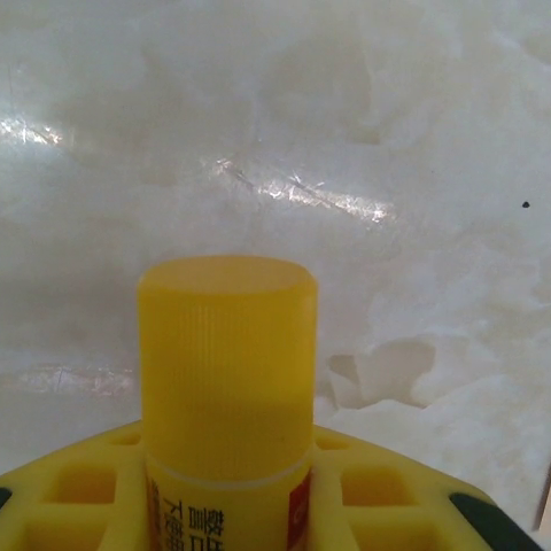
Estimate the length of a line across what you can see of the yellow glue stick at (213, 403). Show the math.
Actual span ≈ 2.4 cm
Opposite edges: (142, 403), (312, 403)
Span in pixels = 312 - 142 = 170 px
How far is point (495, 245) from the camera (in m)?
0.142
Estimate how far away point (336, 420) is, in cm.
15.1
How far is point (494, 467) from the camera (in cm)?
17.8
